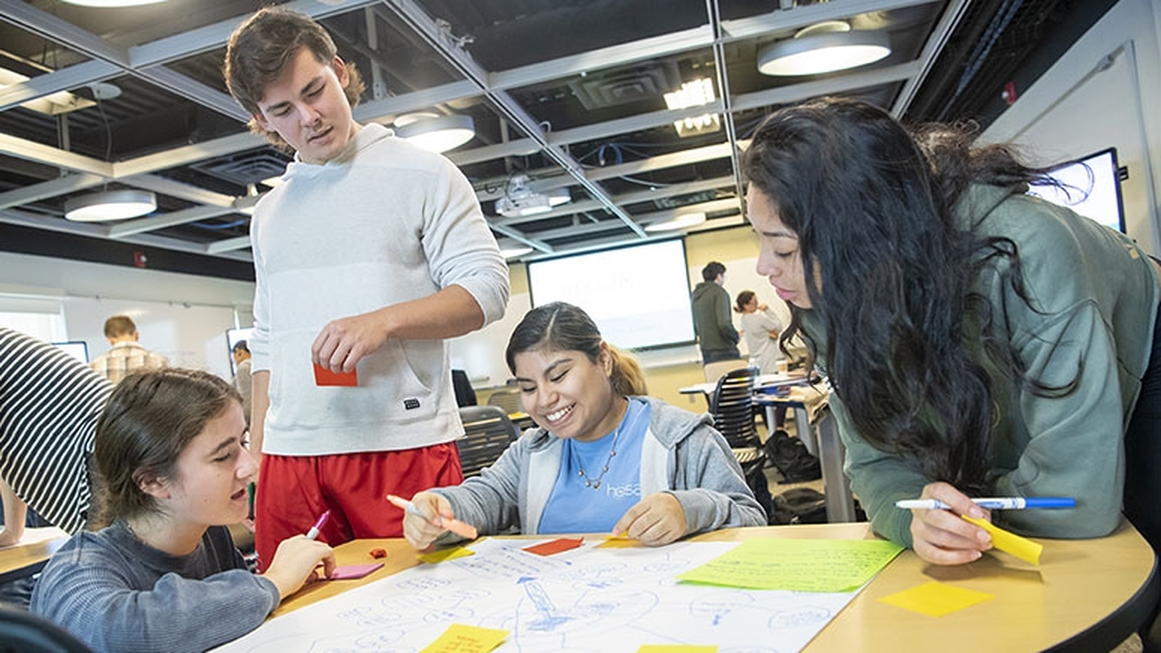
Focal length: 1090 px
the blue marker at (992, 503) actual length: 15.4 centimeters
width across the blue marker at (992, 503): 1.0 centimeters
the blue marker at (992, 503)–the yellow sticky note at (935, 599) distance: 12.0 centimeters
